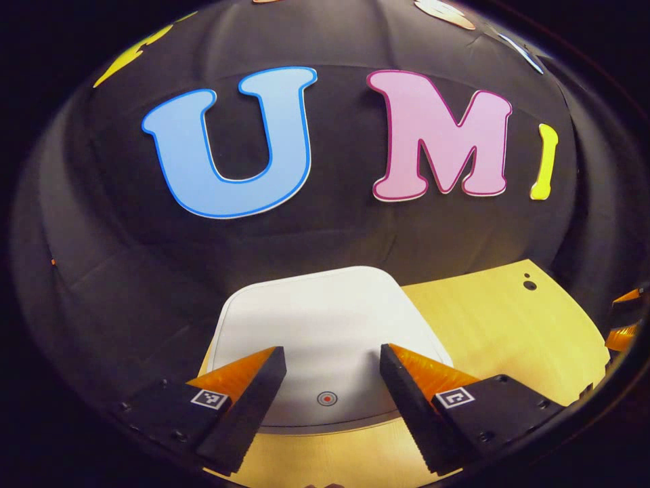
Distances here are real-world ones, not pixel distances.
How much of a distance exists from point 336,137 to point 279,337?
348 millimetres

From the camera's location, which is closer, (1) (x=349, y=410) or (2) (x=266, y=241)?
(1) (x=349, y=410)

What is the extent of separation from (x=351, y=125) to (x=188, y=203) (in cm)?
34.2

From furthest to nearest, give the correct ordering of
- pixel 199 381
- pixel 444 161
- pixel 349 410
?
pixel 444 161, pixel 349 410, pixel 199 381

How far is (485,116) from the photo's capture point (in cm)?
28.1

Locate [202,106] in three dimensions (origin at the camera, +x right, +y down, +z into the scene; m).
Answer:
(-0.209, -0.263, 0.248)

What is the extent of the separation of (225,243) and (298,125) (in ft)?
1.030

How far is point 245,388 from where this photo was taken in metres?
0.084

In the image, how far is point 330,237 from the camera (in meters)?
0.468

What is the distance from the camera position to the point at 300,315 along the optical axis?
0.228 m

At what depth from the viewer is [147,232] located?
0.390 meters

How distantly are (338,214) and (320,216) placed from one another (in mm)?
36

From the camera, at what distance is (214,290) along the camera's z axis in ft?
1.793

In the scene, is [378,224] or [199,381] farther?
[378,224]

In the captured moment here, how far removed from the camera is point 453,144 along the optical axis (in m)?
0.331

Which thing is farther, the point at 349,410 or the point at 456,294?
the point at 456,294

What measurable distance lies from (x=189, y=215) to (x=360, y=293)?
37.5cm

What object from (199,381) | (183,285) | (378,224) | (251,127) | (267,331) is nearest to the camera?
(199,381)

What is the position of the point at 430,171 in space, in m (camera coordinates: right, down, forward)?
(0.207, -0.166, 0.372)

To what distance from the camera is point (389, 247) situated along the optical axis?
499 mm

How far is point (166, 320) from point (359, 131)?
813 mm

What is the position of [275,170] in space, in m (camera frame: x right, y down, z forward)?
(-0.087, -0.145, 0.351)

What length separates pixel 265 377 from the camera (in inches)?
4.28
